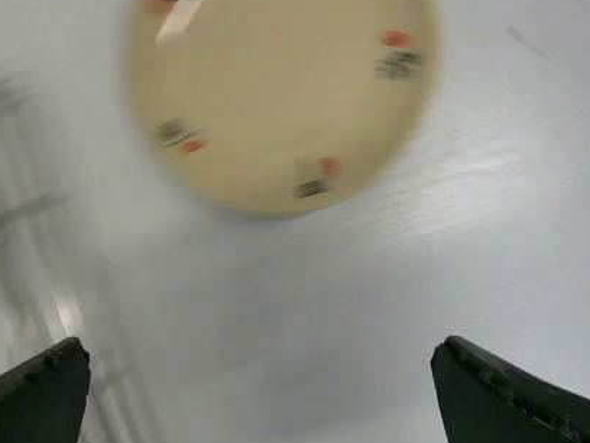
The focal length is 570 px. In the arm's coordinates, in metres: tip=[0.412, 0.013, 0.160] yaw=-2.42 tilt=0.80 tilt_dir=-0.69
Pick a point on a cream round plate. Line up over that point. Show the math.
Cream round plate: at (282, 54)
Going straight down, the gripper lands at: (313, 290)
Error right in the picture ≈ -0.012 m
Error up in the picture ≈ 0.121 m
Picture right, in the arm's axes = (cos(yaw), sin(yaw)) = (cos(-2.42), sin(-2.42)) = (-0.751, -0.661)
Picture up, in the arm's axes = (-sin(yaw), cos(yaw)) = (0.661, -0.751)
Move = error right × picture right + error up × picture up = -0.012 × (-0.751, -0.661) + 0.121 × (0.661, -0.751) = (0.089, -0.083) m
Target = tip + move = (0.412, 0.013) + (0.089, -0.083) = (0.501, -0.070) m
Length of the move = √(0.089² + (-0.083)²) = 0.122 m
Lined up already (within 0.02 m)? 0.122 ≥ 0.02, so no
